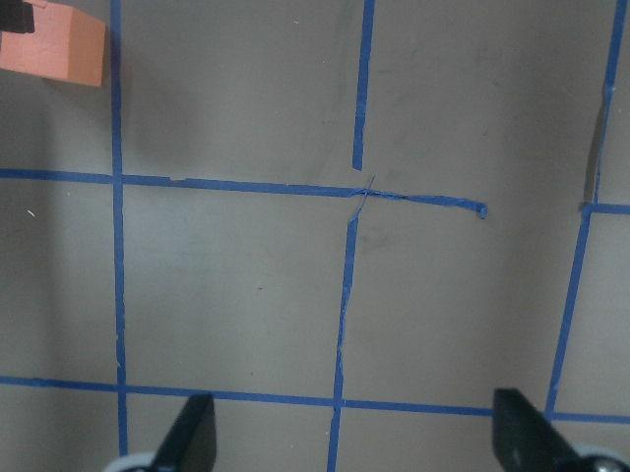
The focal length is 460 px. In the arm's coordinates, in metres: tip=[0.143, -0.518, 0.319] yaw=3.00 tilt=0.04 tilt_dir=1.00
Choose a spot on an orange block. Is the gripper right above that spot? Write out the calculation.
Orange block: pixel (64, 49)
Spot straight below the gripper: (335, 250)
Offset right in the image ≈ -0.229 m
Offset up in the image ≈ 0.192 m
Image right, in the arm's axes = (cos(yaw), sin(yaw)) = (cos(3.00), sin(3.00)) = (-0.990, 0.141)
Image up, in the arm's axes = (-sin(yaw), cos(yaw)) = (-0.141, -0.990)
Move = offset right × image right + offset up × image up = -0.229 × (-0.990, 0.141) + 0.192 × (-0.141, -0.990) = (0.200, -0.222) m
Goal = tip + move = (0.143, -0.518) + (0.200, -0.222) = (0.343, -0.740) m
Length of the move = √(0.200² + (-0.222)²) = 0.299 m
Lined up (within 0.02 m)? 0.299 ≥ 0.02, so no
